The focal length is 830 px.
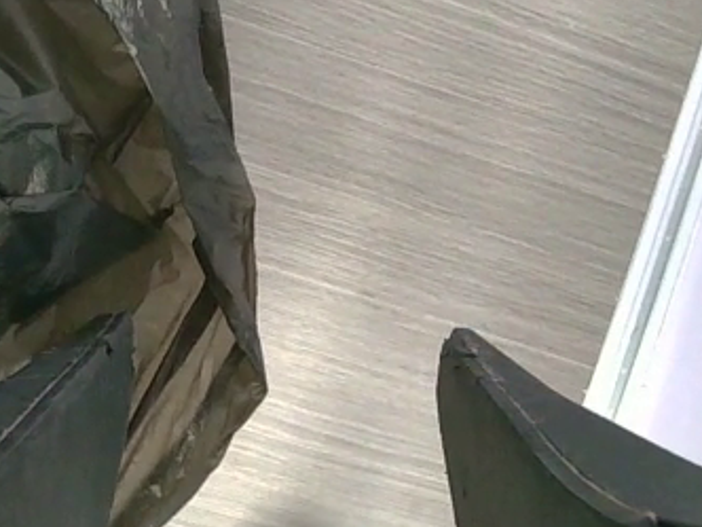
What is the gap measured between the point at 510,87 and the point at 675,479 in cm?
43.0

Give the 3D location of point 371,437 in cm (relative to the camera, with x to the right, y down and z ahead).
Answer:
(1.1, 10.0, 48.5)

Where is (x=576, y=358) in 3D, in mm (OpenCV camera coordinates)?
(133, 56, 504)

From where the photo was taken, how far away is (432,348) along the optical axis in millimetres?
489

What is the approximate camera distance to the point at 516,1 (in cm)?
48.7

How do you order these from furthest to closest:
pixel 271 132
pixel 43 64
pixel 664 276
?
1. pixel 664 276
2. pixel 271 132
3. pixel 43 64

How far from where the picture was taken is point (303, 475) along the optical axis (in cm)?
48.0

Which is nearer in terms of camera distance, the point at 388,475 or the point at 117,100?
the point at 117,100

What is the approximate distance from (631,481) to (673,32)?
483 millimetres

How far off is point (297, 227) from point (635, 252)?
20.4 cm

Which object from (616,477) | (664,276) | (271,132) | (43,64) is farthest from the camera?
(664,276)

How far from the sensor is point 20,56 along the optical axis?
121 mm

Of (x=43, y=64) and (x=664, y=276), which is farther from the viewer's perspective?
(x=664, y=276)

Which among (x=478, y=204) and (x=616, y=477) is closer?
(x=616, y=477)

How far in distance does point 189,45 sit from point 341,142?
336mm

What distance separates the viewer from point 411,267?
1.588ft

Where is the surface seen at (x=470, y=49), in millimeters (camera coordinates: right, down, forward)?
(69, -125, 484)

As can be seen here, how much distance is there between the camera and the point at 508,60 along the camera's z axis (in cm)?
48.8

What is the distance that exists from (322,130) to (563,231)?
0.509 ft

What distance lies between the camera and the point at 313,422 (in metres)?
0.479

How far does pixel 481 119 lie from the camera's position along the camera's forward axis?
48.7 cm

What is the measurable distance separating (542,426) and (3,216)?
8.0cm

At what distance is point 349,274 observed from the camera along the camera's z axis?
0.478m
